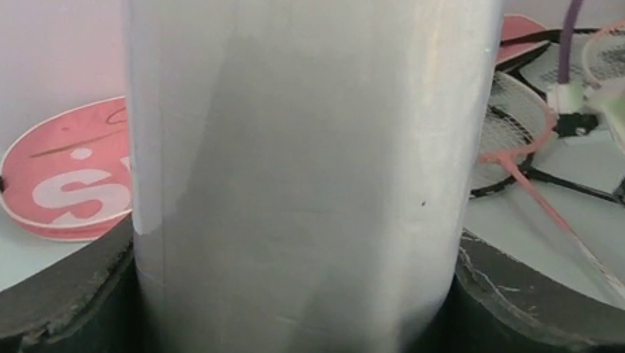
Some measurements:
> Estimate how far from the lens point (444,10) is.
6.7 cm
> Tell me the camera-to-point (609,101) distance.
35.3 cm
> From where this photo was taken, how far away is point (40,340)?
6.2 cm
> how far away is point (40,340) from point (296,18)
4.4 cm
